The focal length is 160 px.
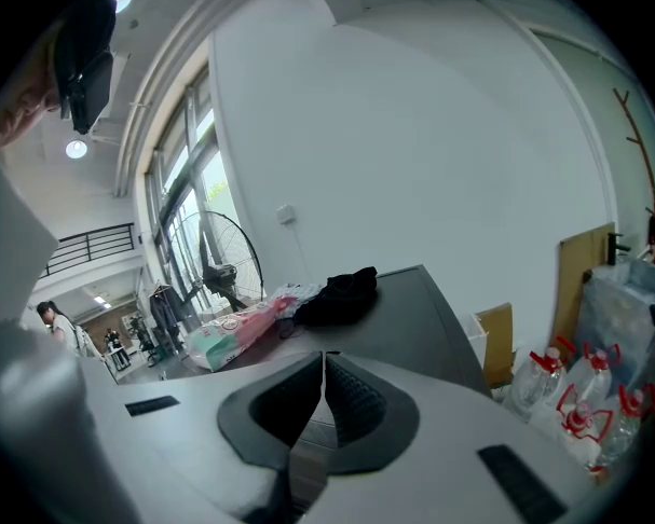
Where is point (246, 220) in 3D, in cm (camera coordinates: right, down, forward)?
(-53.7, -28.1, 100.9)

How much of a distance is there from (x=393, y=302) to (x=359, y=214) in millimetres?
566

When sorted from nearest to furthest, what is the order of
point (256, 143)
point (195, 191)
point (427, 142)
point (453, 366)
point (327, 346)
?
point (453, 366)
point (327, 346)
point (427, 142)
point (256, 143)
point (195, 191)

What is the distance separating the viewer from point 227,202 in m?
1.604

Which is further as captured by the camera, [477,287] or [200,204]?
[200,204]

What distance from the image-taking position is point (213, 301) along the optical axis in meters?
2.170

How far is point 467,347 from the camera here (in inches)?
4.65

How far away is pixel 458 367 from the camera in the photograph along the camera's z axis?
0.105m

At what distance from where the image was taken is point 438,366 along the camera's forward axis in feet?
0.384

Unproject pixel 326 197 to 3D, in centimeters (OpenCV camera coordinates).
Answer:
(-0.5, -32.6, 80.1)

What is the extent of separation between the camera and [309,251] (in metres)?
0.903

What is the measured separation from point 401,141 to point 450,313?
0.762 m

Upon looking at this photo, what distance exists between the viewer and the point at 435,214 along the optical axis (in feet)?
2.062

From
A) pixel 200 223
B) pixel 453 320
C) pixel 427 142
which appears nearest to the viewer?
pixel 453 320

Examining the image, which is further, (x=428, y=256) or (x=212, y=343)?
(x=428, y=256)

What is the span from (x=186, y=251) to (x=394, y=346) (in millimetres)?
3063

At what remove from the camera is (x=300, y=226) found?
2.925 ft

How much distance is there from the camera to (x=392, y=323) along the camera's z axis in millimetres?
218

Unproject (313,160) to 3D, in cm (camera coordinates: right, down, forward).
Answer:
(-7.2, -53.4, 78.0)

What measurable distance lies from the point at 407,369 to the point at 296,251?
33.88 inches

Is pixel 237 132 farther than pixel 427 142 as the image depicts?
Yes

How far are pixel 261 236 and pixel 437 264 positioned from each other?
3.300 feet

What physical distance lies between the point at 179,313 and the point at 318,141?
351.1cm
